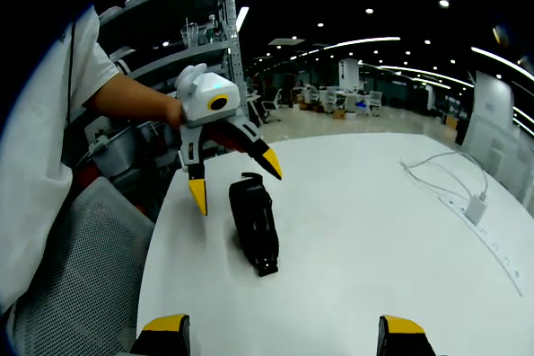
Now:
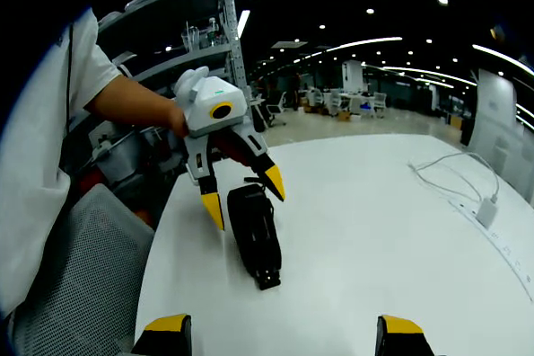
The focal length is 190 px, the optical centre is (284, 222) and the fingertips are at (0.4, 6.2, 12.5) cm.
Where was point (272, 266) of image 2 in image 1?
[270, 253]
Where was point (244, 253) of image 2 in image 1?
[243, 241]
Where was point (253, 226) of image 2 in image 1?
[254, 216]
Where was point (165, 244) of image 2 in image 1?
[165, 235]
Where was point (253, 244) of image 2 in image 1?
[253, 233]
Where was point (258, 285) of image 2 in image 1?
[257, 272]
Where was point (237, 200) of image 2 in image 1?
[238, 192]
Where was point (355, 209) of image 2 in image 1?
[349, 204]
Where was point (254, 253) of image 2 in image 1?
[253, 242]
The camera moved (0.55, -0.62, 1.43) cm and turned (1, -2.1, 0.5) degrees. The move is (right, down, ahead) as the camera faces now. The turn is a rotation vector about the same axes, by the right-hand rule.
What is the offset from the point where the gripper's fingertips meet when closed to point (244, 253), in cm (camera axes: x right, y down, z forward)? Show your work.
Match in image 1: (243, 241)
Lens distortion: small
With the camera's turn undone = (243, 241) rotated by (-1, 2.1, -0.5) degrees = (250, 245)
Parallax in y = 245 - 253 = -8 px, too small to triangulate
Estimated depth ≈ 20.7 cm
Right of the camera = (x - centre x) × depth / focal length = (244 - 284) × 20.7 / 190 = -4.4 cm
Down from the camera = (y - centre y) × depth / focal length = (253 - 222) × 20.7 / 190 = 3.4 cm
From the fingertips = (right, down, depth) - fingertips = (-4.4, 3.4, 20.7) - (0.4, 6.2, 12.5) = (-4.8, -2.8, 8.2) cm
Would closing now pinch that exact spot? no
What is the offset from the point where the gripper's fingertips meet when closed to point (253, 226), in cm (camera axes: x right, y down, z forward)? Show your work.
Match in image 1: (254, 216)
Lens distortion: small
With the camera's turn undone = (254, 216) rotated by (-1, 2.1, -0.5) degrees = (261, 220)
Parallax in x = 261 - 253 = 8 px, too small to triangulate
Estimated depth ≈ 18.8 cm
Right of the camera = (x - centre x) × depth / focal length = (253 - 284) × 18.8 / 190 = -3.1 cm
Down from the camera = (y - centre y) × depth / focal length = (226 - 222) × 18.8 / 190 = 0.4 cm
From the fingertips = (right, down, depth) - fingertips = (-3.1, 0.4, 18.8) - (0.4, 6.2, 12.5) = (-3.5, -5.8, 6.3) cm
Would closing now pinch that exact spot? no
